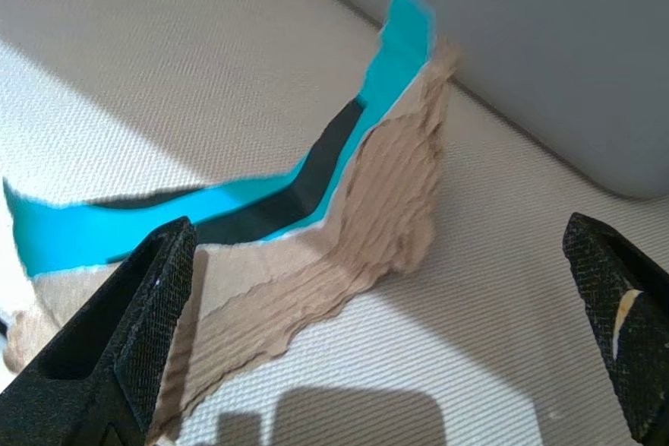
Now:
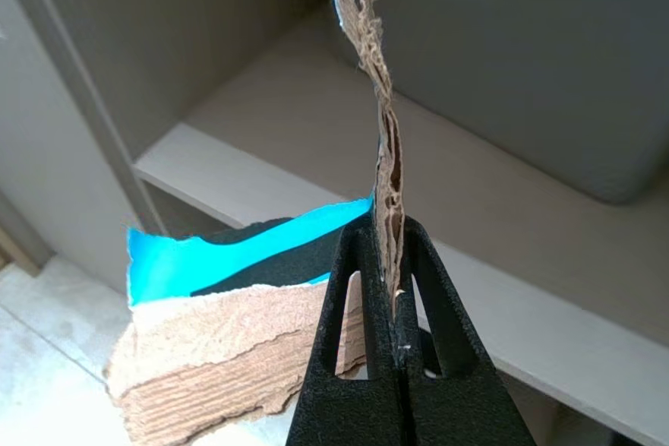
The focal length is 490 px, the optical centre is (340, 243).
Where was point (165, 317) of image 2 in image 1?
moved
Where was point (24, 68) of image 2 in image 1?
out of view
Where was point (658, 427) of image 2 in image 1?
out of view
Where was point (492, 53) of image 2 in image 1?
out of view
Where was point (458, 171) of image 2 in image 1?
[325, 55]
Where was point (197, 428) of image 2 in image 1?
moved
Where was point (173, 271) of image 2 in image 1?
moved
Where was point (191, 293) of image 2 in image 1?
moved
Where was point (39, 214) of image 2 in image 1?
out of view
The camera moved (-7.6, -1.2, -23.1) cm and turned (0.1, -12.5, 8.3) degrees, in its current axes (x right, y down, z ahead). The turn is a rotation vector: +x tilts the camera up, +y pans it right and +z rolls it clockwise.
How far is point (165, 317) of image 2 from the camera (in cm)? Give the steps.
Match in image 1: it moved, so can't triangulate
Depth ≈ 14.0 cm
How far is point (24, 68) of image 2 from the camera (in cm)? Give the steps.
Match in image 1: out of view, so can't triangulate
Depth ≈ 37.6 cm
